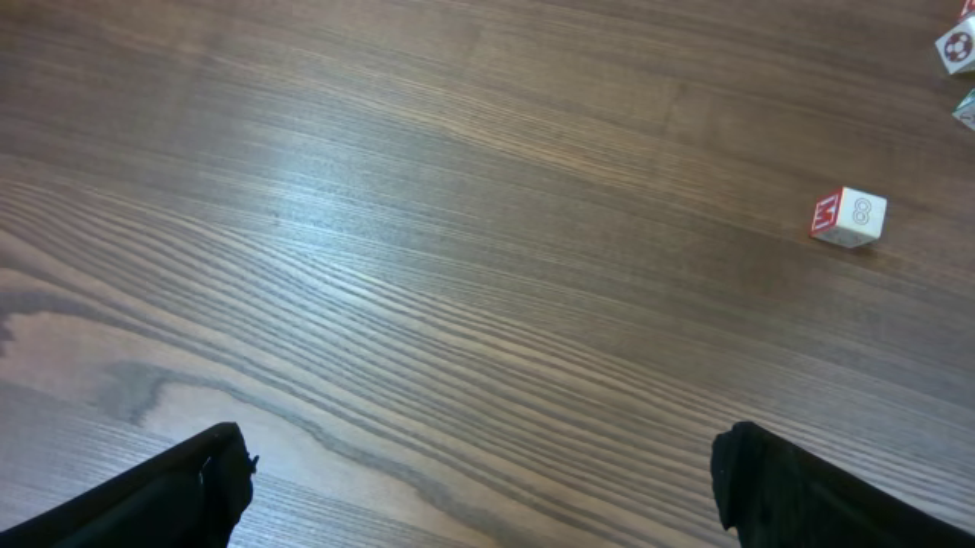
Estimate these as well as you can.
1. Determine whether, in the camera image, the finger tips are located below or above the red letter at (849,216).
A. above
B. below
B
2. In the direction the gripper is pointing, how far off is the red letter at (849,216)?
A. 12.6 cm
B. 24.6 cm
B
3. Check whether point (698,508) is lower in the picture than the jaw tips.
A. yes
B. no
A
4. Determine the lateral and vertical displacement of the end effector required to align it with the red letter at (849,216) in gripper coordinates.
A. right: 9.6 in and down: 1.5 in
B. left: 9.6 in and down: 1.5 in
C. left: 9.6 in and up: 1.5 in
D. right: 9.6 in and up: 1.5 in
A
